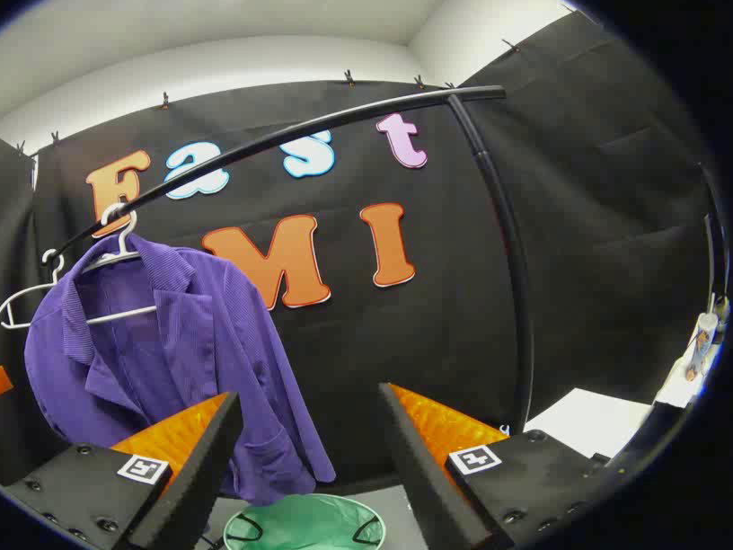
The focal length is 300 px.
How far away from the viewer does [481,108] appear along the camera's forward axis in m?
1.007

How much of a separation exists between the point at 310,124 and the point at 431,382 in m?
1.052

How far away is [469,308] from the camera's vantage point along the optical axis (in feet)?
3.519

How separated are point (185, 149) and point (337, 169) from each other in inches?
22.17

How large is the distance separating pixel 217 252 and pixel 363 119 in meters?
0.701

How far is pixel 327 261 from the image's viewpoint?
92.4cm

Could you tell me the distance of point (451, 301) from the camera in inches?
41.37

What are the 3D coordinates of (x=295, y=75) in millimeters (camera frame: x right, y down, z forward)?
(-275, -1097, 1057)

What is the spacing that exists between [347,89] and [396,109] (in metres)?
1.134

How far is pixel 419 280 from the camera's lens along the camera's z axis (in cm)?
101.7

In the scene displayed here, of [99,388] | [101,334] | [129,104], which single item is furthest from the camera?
[129,104]

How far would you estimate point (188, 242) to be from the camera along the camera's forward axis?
76.8 centimetres

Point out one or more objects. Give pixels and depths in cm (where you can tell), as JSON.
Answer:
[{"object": "jacket", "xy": [172, 361], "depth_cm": 34.6}, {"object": "hamper", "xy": [305, 536]}, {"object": "white sheet", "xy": [590, 420]}]

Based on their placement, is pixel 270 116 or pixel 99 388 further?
pixel 270 116

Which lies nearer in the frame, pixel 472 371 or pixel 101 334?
pixel 101 334

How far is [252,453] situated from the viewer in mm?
414

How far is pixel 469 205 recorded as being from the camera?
110.9 cm

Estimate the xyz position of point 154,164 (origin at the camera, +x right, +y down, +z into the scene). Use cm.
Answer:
(-72.4, -45.6, 74.2)
